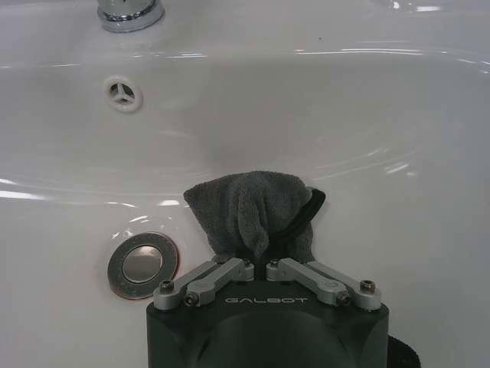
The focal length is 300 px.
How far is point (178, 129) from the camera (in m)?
0.22
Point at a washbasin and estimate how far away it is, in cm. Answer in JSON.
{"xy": [223, 83], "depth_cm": 20.0}
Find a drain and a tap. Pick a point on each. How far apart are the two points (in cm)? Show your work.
Drain: at (123, 93), depth ≈ 20.8 cm
Tap: at (121, 15), depth ≈ 20.8 cm
Gap across the image ≈ 5.5 cm
Depth gap = 20.8 − 20.8 = 0.0 cm
Distance = √(gap across the image² + depth gap²) = √(5.5² + 0.0²) = 5.5 cm
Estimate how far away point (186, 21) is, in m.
0.21
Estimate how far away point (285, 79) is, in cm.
19.9
